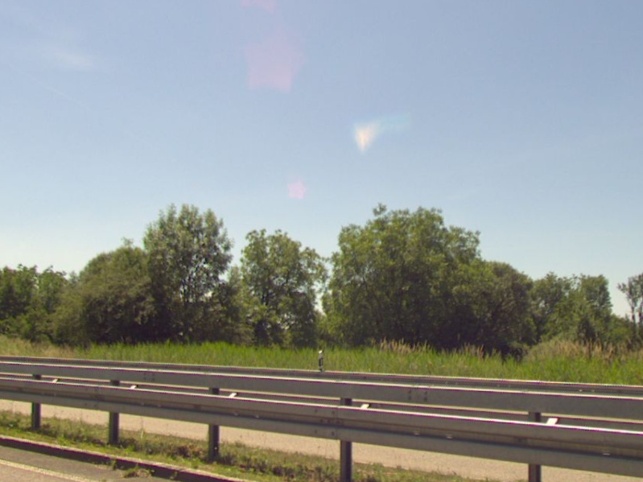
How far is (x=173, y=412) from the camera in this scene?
890 centimetres

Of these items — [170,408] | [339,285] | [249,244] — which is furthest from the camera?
[249,244]

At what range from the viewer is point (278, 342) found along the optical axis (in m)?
72.7

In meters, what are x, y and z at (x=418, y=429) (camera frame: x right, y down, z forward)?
(0.83, 1.55, 6.73)

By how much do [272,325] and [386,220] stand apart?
49.9 feet

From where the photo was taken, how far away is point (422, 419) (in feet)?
21.7

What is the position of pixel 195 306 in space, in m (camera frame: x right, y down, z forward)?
(-7.16, 3.66, 45.62)

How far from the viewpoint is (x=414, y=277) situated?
55.5 m

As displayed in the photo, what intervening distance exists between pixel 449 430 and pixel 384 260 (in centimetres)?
4920

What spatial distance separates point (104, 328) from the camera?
1645 inches

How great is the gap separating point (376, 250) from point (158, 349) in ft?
68.1

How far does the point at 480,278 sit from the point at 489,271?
5.92 metres

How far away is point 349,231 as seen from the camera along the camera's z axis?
202ft

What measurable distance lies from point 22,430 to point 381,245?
46325mm

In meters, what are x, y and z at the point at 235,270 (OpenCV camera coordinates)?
(-4.65, 1.56, 43.31)

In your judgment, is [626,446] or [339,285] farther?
[339,285]

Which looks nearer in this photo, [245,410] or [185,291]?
[245,410]

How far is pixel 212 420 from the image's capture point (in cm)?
836

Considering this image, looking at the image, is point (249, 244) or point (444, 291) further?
point (249, 244)

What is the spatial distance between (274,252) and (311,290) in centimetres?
621

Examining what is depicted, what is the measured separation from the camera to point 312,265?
74.2 metres

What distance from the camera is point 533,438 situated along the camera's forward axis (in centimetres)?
603

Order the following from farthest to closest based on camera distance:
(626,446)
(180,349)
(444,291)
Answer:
(444,291)
(180,349)
(626,446)
